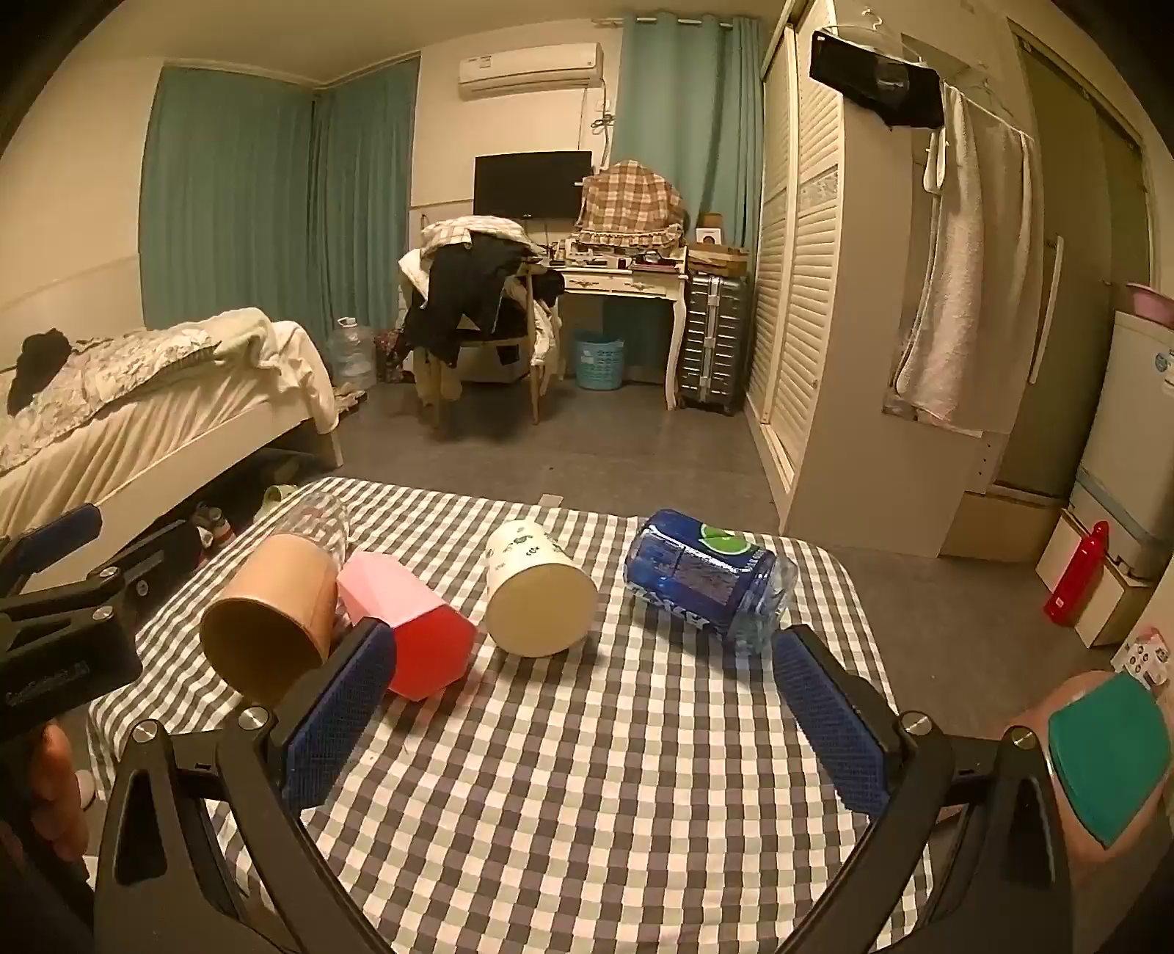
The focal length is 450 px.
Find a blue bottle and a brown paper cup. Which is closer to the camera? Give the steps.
Blue bottle: pixel (711, 577), depth: about 27.3 cm
Brown paper cup: pixel (266, 627), depth: about 24.6 cm
Depths: 24.6 < 27.3
Answer: brown paper cup
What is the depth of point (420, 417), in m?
2.103
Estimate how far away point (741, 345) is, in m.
2.108
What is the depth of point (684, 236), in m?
2.223
